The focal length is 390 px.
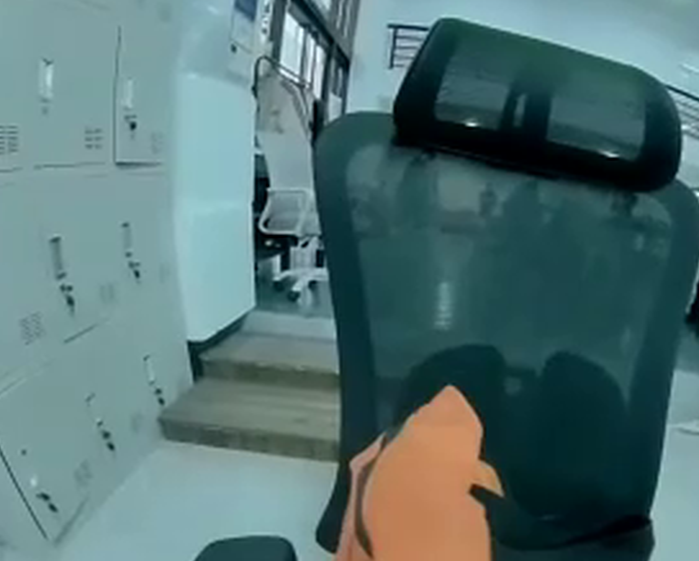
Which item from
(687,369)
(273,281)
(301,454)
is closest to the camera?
(301,454)

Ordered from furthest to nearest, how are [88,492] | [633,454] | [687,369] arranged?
[687,369] → [88,492] → [633,454]

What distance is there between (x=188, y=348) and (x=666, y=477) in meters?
2.089

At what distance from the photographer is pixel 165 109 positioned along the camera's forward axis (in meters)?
1.362

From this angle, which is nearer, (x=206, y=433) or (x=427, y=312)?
(x=427, y=312)

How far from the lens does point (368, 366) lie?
1.443ft

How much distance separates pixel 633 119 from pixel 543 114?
0.113 m

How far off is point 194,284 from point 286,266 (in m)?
1.075

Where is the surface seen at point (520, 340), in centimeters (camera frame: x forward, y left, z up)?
(42.9, -19.9, -6.3)

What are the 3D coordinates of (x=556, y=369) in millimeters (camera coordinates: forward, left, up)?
(419, -248, -95)

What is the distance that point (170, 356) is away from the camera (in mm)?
1460

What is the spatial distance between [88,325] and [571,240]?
120.5 cm

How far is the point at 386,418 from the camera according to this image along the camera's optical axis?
428 mm

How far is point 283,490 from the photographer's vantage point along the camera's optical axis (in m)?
1.118

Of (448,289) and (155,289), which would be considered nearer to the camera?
(448,289)

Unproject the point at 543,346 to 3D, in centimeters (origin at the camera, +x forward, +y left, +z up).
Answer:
(42.5, -22.9, -6.8)

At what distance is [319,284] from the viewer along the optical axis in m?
2.392

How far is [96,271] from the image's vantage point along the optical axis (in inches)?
44.04

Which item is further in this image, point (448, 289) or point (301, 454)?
point (301, 454)

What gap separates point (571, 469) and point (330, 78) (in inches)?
213.81

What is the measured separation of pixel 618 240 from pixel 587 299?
0.298 feet

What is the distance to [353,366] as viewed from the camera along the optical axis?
1.444 feet

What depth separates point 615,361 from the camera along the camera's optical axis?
1.349ft
